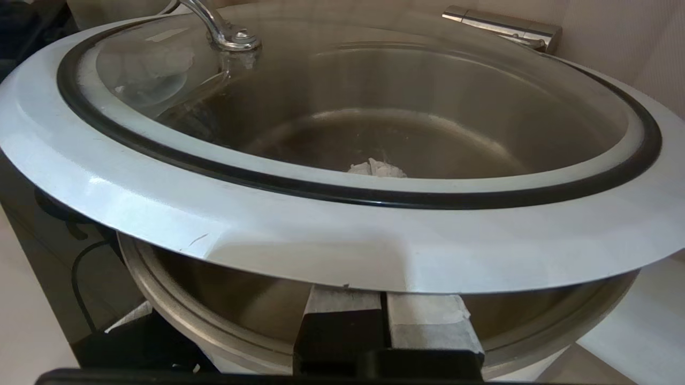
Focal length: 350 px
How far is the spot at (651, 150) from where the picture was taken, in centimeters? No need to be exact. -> roughly 12 cm
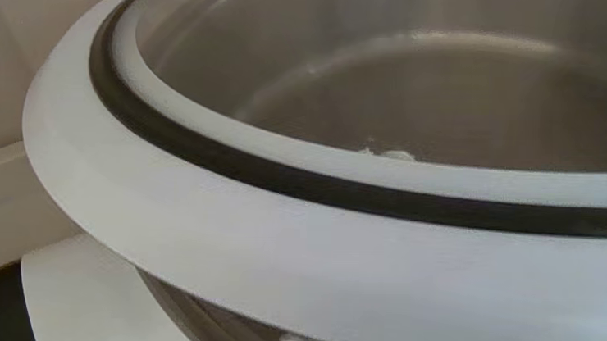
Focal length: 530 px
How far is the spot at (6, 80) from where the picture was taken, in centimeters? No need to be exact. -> roughly 33 cm
